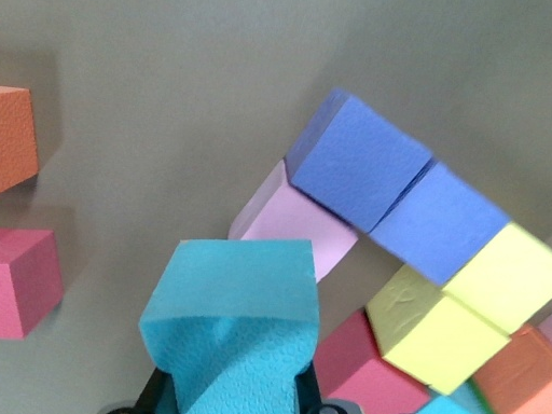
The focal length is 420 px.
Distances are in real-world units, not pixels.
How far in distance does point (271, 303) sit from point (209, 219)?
188 millimetres

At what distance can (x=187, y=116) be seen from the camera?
0.29 meters

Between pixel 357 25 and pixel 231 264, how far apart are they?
19.0cm

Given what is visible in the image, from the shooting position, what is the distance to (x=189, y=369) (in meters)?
0.13

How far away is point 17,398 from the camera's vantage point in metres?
0.37

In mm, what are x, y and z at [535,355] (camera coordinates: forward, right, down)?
(315, 196, 113)

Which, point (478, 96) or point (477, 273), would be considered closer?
point (477, 273)

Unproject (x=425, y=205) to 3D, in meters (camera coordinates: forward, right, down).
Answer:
(0.247, 0.087, -0.001)

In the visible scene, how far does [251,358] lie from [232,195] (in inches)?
7.39

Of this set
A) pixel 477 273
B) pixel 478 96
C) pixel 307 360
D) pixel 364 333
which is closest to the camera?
pixel 307 360

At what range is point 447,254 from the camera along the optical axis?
0.26 metres

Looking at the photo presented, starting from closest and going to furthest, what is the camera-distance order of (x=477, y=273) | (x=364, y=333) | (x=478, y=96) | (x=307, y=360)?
(x=307, y=360) < (x=477, y=273) < (x=478, y=96) < (x=364, y=333)

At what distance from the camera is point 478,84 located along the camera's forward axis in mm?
283

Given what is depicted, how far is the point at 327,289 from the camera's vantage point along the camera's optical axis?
333 millimetres

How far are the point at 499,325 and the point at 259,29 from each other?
24.9 centimetres

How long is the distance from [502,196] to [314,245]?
15.5 centimetres

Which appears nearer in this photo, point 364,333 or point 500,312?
point 500,312

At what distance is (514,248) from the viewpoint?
256 millimetres

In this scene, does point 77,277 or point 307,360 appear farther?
point 77,277

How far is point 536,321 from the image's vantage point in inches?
13.50

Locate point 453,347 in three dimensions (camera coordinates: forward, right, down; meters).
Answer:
(0.277, 0.118, 0.094)

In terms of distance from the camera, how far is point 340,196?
9.57 inches

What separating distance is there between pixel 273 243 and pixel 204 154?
14.0cm
